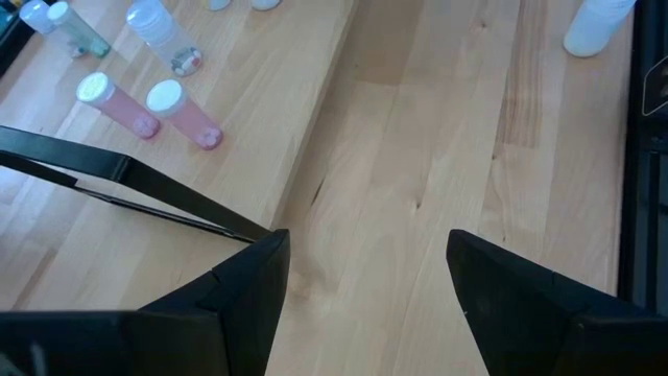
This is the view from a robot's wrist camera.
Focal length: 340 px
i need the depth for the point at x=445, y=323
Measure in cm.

24.5 cm.

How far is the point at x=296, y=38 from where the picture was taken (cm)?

31.4 cm.

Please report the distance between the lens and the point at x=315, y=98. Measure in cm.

28.6 cm.

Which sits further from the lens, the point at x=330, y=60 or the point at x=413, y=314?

The point at x=330, y=60.

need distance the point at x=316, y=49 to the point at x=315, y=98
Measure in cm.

5.3 cm.

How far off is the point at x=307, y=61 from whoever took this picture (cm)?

30.2 cm.

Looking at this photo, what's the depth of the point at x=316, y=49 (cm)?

30.5 cm.

